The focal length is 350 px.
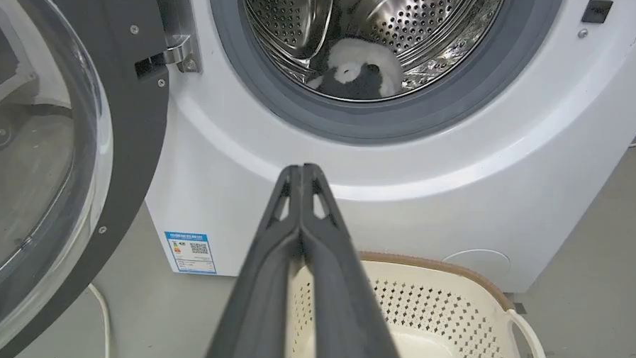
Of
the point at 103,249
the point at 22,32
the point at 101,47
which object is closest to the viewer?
the point at 22,32

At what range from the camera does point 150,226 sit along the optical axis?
0.71 metres

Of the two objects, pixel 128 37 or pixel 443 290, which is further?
pixel 443 290

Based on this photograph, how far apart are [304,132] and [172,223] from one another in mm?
260

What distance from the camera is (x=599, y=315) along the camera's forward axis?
0.62 meters

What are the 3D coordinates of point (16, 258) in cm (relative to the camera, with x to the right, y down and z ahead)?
(-24.7, 6.6, 27.0)

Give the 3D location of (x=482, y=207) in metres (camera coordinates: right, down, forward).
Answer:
(0.216, 0.037, 0.471)

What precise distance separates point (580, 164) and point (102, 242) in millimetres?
538

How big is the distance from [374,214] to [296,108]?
18.5 cm

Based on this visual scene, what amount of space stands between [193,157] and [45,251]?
0.681 ft

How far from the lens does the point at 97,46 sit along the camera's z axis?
256 mm

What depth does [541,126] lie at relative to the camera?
15.76 inches

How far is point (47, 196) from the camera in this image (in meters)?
0.28

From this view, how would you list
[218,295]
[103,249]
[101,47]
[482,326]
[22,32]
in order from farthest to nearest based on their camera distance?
[218,295], [482,326], [103,249], [101,47], [22,32]

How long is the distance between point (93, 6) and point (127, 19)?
0.03 m

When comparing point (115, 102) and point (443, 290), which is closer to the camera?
point (115, 102)

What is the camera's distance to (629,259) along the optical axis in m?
0.70

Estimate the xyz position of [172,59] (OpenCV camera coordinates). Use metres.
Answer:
(-0.148, -0.120, 0.332)

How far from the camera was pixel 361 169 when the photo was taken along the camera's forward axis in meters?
0.46

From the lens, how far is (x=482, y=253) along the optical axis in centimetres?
53.5

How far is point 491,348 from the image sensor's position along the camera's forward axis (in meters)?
0.48

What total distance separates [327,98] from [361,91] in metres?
0.06
